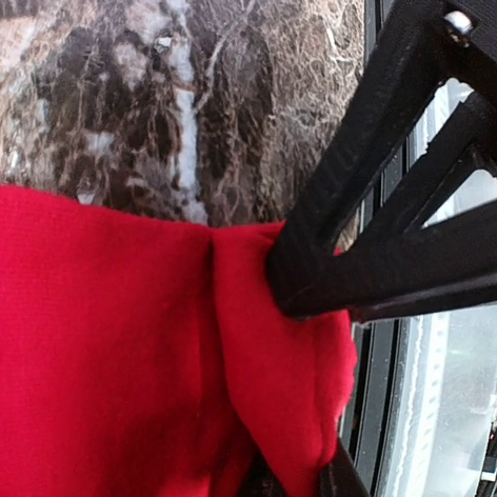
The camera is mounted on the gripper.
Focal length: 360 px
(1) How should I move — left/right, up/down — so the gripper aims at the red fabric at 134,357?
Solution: Left by 33 millimeters, then up by 39 millimeters.
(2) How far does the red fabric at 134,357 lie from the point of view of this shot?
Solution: ~64 millimeters.
